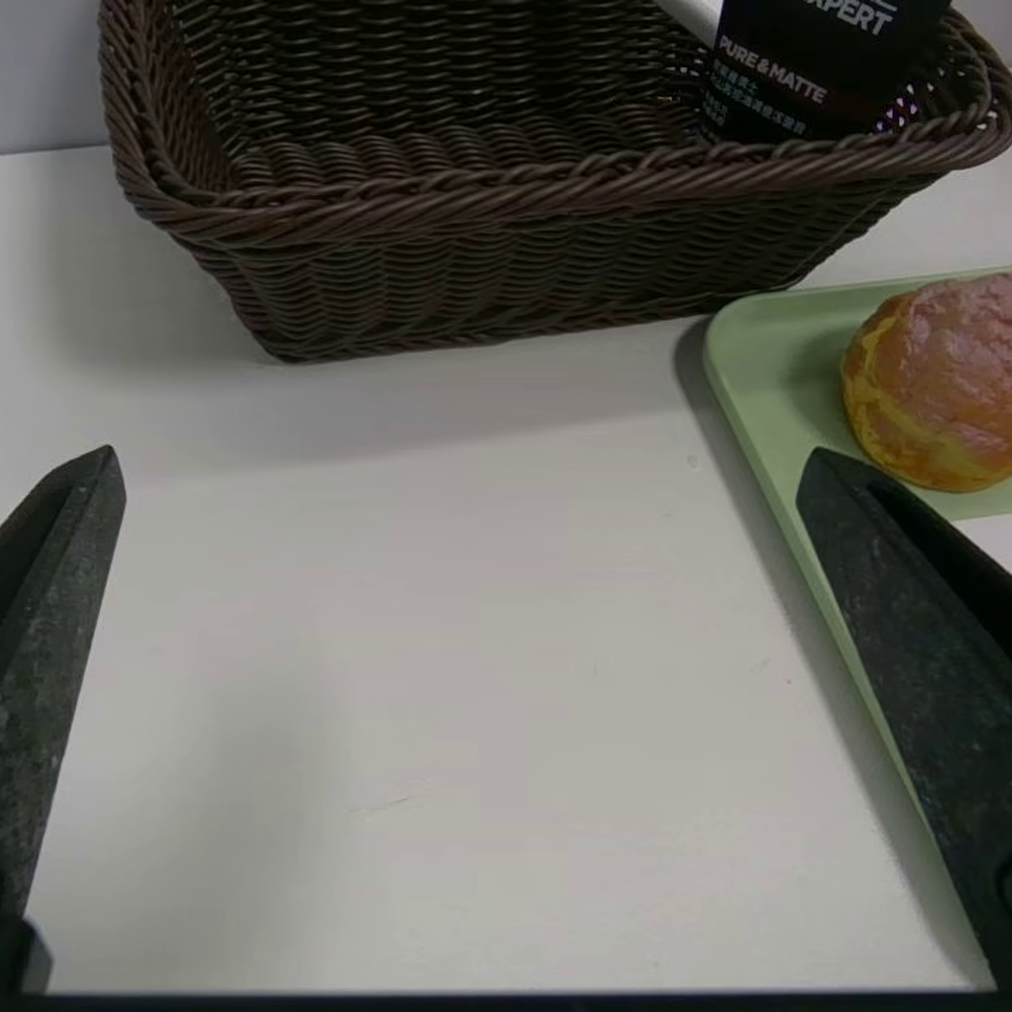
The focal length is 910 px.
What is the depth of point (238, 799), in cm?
26.1
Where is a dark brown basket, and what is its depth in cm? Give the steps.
Location: (435, 180)
Endpoints: (120, 180), (933, 180)
Apparent span = 933 - 120 = 813 px
Physical span ~ 25.8 cm
Distance from the camera = focal length * physical span / apparent span = 910 * 25.8 / 813 = 28.9 cm
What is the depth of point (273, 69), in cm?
40.5
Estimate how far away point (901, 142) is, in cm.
27.9
